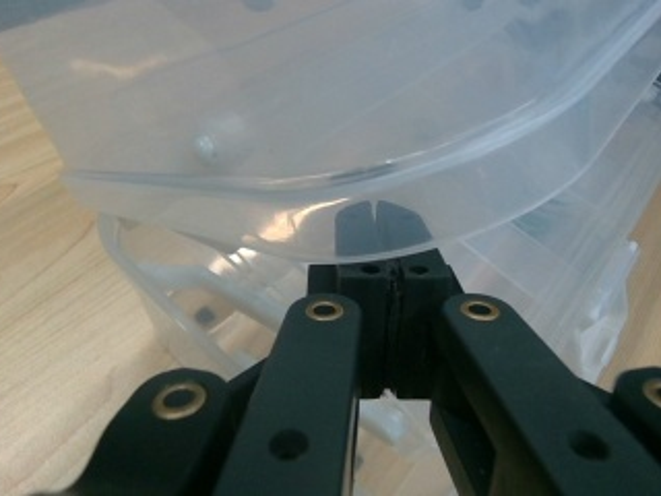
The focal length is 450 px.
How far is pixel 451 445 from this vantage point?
73mm

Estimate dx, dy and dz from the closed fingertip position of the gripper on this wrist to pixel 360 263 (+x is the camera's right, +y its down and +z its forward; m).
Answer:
(-0.001, 0.008, -0.013)

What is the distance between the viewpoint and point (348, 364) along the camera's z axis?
0.212 feet

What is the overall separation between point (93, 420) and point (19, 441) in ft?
0.111

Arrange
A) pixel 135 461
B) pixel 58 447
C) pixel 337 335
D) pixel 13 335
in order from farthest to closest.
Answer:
pixel 13 335, pixel 58 447, pixel 337 335, pixel 135 461

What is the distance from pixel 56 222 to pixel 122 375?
12.2cm

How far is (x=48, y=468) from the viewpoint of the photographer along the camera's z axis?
0.222 metres

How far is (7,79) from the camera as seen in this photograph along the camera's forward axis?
372 millimetres

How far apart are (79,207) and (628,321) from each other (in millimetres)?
400

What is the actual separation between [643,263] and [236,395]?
0.394 m

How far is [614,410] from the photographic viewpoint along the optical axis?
60 mm

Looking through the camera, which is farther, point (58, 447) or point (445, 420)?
point (58, 447)

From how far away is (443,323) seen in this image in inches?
2.99

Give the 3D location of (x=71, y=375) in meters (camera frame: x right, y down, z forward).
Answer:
(-0.142, 0.070, 0.248)

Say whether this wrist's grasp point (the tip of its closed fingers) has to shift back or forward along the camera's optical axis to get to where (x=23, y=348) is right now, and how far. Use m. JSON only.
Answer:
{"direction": "forward", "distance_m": 0.145}

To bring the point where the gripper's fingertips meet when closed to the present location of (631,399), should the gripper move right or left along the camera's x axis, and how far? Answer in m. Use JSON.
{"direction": "right", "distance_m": 0.032}

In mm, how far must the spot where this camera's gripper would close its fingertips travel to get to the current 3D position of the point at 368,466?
181

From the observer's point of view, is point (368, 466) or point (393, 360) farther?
point (368, 466)

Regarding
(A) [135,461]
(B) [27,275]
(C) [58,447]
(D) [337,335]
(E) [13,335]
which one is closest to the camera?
(A) [135,461]

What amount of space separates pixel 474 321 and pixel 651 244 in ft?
1.265

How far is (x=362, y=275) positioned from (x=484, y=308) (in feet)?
0.078

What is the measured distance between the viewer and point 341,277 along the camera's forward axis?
8.9 centimetres

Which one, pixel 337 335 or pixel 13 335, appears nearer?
pixel 337 335

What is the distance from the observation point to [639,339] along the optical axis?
31.3 cm

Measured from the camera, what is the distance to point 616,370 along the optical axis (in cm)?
29.6

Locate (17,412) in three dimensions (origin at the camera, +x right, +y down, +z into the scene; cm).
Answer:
(-16.2, 8.5, 23.4)

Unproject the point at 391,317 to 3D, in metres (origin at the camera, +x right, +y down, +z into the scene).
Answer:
(0.012, 0.014, 0.089)
